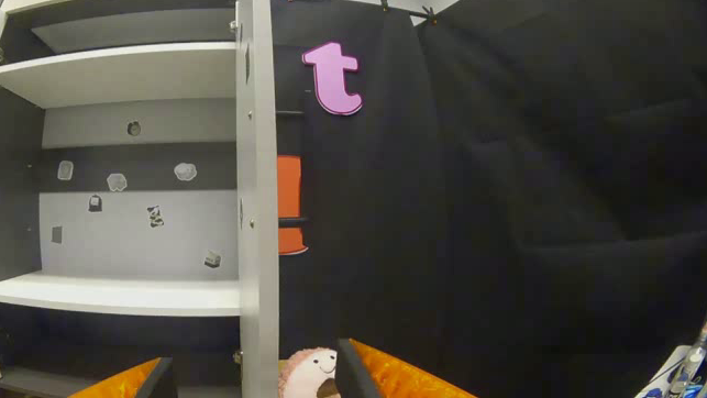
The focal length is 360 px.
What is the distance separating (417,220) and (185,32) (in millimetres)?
943

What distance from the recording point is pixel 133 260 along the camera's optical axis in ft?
2.23

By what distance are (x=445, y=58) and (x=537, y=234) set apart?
2.646 feet

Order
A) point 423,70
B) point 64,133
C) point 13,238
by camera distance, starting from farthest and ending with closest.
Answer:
1. point 423,70
2. point 64,133
3. point 13,238

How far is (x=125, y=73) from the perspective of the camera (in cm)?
50.0

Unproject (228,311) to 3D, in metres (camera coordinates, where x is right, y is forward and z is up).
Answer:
(-0.183, 0.485, -0.198)

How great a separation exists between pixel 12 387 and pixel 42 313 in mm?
294

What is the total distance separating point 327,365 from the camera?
770 mm

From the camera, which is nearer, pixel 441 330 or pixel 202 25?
pixel 202 25

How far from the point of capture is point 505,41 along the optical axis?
1040 millimetres

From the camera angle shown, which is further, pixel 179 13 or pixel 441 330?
pixel 441 330

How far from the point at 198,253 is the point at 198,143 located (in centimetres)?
29.9

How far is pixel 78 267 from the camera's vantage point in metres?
0.62

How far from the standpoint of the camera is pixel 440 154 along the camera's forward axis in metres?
1.25

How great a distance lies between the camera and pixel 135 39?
60.5cm

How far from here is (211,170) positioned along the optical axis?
2.515 ft

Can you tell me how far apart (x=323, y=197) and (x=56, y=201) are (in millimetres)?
757

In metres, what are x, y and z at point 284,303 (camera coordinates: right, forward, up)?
(-0.198, 1.011, -0.365)

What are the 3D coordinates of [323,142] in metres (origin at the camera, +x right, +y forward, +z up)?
(-0.089, 1.090, 0.201)

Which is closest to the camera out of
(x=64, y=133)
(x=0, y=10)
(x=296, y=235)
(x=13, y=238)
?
(x=0, y=10)

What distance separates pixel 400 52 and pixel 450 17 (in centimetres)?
30.8

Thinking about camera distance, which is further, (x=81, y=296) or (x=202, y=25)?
(x=202, y=25)

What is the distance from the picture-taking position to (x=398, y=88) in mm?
1223
